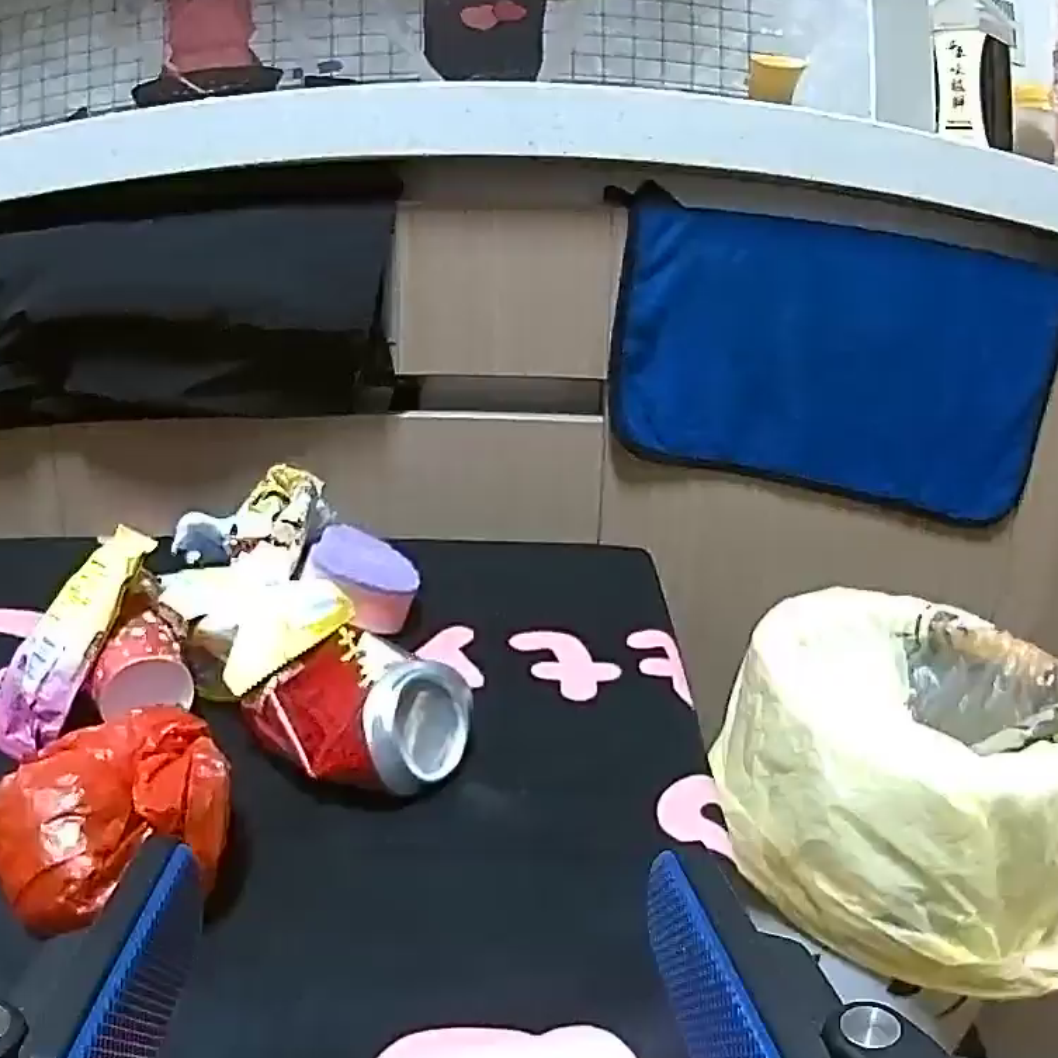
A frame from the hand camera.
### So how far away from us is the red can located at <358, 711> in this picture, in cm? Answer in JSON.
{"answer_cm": 36.0}

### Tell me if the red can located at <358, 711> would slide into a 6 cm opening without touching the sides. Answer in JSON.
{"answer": false}

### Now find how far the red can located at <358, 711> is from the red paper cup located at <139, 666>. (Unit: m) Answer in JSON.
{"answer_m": 0.115}

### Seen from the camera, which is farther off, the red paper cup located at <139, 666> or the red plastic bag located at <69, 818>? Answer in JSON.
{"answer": "red paper cup"}

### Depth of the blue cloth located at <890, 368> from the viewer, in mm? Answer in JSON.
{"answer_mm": 544}

